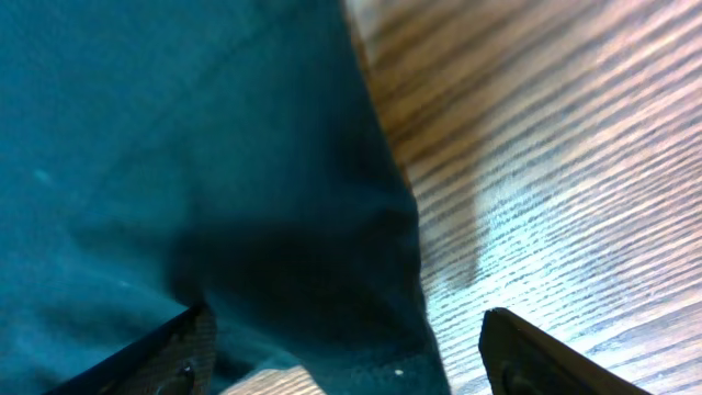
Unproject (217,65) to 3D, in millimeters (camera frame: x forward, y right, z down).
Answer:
(80, -29, -30)

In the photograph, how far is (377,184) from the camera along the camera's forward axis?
3.59 inches

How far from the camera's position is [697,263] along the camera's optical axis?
0.325ft

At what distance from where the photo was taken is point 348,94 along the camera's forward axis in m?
0.083

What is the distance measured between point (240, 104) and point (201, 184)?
0.025 m

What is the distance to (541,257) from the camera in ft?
0.331

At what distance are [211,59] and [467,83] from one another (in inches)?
2.30

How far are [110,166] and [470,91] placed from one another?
9.2cm

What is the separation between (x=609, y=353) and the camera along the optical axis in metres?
0.116

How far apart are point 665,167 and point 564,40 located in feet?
0.141

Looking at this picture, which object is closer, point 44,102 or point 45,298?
point 44,102

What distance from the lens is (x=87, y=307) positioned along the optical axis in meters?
0.113

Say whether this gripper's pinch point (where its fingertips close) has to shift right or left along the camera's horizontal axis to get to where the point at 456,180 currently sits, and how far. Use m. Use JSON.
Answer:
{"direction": "right", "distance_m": 0.028}

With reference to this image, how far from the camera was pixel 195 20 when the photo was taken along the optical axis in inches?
3.01

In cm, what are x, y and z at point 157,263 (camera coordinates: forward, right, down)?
(10.4, -5.6, 2.0)

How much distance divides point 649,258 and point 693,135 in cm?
3.6

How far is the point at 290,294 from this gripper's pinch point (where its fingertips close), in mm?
18

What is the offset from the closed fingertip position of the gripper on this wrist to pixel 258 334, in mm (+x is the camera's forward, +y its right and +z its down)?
(14, -27, 7)

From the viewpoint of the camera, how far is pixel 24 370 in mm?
119

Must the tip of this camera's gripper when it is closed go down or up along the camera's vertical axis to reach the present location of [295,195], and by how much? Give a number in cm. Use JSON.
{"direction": "up", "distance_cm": 3.5}

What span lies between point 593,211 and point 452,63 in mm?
56

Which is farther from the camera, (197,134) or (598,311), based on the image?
(598,311)

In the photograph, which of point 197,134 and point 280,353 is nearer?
point 197,134

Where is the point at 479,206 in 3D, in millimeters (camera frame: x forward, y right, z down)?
(95, 35, 3)

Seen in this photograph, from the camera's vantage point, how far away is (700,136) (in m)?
0.084
